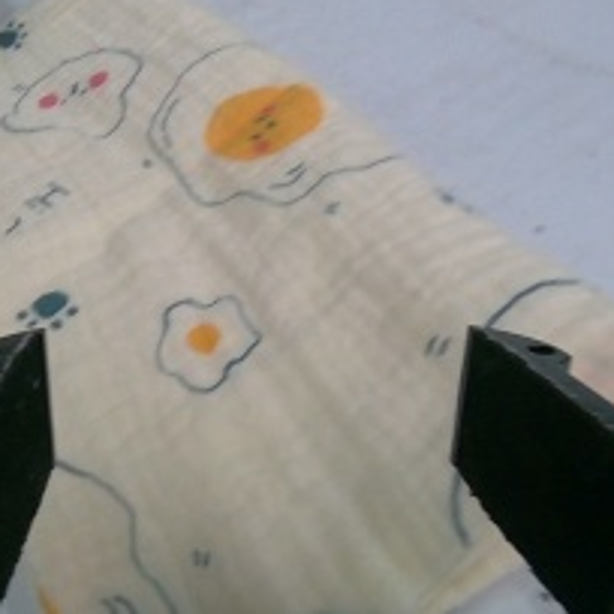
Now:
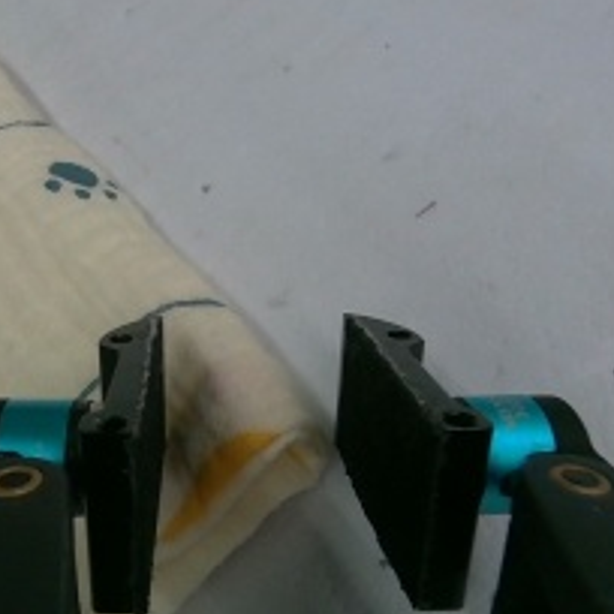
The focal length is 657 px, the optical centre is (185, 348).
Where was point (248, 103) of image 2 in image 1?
[571, 175]
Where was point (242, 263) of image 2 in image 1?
[589, 280]
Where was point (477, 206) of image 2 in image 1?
out of view
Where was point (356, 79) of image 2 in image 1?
out of view
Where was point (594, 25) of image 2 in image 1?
out of view
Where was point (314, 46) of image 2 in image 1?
out of view
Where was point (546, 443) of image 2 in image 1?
on the gripper
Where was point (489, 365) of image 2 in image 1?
out of view
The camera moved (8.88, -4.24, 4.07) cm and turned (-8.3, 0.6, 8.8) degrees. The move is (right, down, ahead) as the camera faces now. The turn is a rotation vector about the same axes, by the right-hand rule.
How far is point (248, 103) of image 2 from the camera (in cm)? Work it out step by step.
Same point in image 1: (571, 175)
Lens distortion: small
Without the rotation = (571, 175) rotated by (8.3, -0.6, -8.8) degrees = (544, 9)
Disparity in x = 544 - 248 = 296 px
Pixels from centre = 544 - 185 = 359 px
Depth = (focal length * move right - pixels from centre * move ahead) / disparity = (657 * 8.88 - 359 * 4.07) / 296 = (5834.16 - 1461.13) / 296 = 4373.03 / 296 = 14.8 cm
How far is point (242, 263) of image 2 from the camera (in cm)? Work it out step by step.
Same point in image 1: (589, 280)
Lens distortion: small
Without the rotation = (589, 280) rotated by (8.3, -0.6, -8.8) degrees = (570, 120)
Disparity in x = 570 - 242 = 328 px
Pixels from centre = 570 - 185 = 385 px
Depth = (focal length * move right - pixels from centre * move ahead) / disparity = (657 * 8.88 - 385 * 4.07) / 328 = (5834.16 - 1566.95) / 328 = 4267.21 / 328 = 13.0 cm
